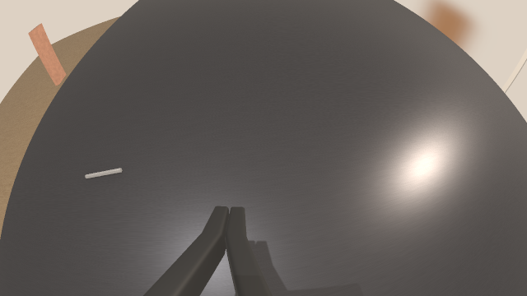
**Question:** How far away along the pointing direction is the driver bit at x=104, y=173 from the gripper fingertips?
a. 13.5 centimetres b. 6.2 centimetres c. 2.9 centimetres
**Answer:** b. 6.2 centimetres

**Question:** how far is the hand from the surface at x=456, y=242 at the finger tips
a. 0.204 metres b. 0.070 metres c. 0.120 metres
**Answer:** a. 0.204 metres

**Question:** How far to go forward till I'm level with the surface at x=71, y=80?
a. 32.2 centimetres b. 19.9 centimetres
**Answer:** b. 19.9 centimetres

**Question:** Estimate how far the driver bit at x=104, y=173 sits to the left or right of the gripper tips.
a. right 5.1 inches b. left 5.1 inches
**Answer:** b. left 5.1 inches

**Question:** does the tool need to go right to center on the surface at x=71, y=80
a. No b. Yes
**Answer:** a. No

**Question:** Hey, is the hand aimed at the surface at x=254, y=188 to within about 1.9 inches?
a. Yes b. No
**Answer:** a. Yes

